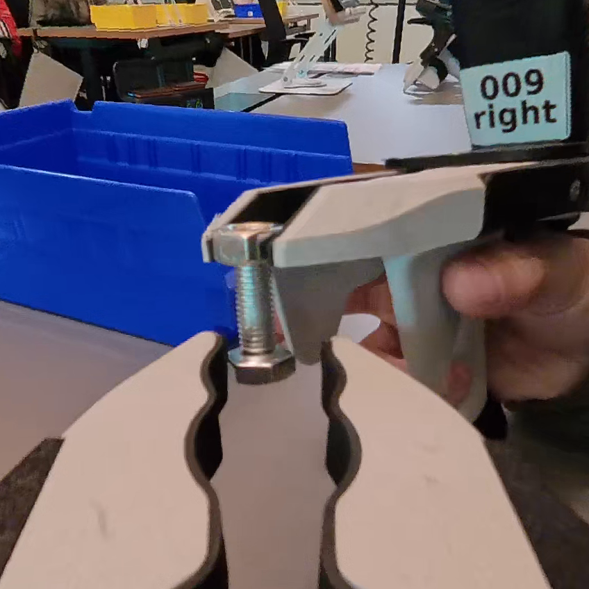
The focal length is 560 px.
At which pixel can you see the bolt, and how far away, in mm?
[253,299], 135 mm

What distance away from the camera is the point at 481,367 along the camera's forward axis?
0.20 m

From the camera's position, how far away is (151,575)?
0.07m

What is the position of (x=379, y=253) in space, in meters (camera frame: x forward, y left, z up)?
(0.134, -0.020, 0.008)

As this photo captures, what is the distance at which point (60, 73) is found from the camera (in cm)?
332.4

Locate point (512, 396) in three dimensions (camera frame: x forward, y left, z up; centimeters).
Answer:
(23.1, -9.1, -4.5)

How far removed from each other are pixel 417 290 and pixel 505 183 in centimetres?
3.4

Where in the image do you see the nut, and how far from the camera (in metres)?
(260,365), 0.135 metres

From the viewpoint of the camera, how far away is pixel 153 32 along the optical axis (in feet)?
10.36

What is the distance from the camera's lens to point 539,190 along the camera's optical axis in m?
0.16

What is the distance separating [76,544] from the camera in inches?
2.72

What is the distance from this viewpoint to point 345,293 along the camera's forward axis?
0.659 ft

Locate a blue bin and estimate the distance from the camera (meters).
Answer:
(80, 212), 0.324 meters

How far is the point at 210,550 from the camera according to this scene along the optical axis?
69 mm
